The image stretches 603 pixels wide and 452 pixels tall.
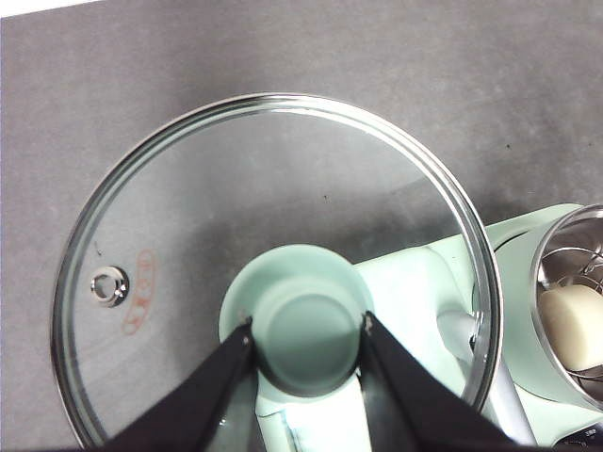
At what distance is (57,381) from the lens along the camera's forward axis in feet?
0.512

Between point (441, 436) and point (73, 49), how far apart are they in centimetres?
53.6

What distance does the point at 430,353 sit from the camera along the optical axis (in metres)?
0.339

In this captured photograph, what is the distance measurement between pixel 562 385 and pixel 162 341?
0.332 meters

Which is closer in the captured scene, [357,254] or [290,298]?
[290,298]

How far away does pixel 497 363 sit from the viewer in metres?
0.168

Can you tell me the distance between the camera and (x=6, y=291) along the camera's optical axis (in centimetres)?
39.8

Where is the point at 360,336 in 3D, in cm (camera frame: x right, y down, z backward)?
(1.3, 2.7, -10.6)

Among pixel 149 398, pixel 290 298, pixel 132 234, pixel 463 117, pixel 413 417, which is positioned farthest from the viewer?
pixel 463 117

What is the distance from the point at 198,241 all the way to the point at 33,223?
157mm

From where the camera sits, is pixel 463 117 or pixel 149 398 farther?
pixel 463 117

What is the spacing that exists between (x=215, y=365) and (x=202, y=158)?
38.7 cm

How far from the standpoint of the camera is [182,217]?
1.424 feet

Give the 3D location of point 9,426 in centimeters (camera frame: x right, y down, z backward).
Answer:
(-26.0, 17.4, -37.0)

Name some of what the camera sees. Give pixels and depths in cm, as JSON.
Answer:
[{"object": "lid knob", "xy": [308, 331], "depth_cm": 10.2}]

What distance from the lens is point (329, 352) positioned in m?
0.101

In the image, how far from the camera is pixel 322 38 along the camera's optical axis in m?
0.507

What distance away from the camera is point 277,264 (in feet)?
0.375
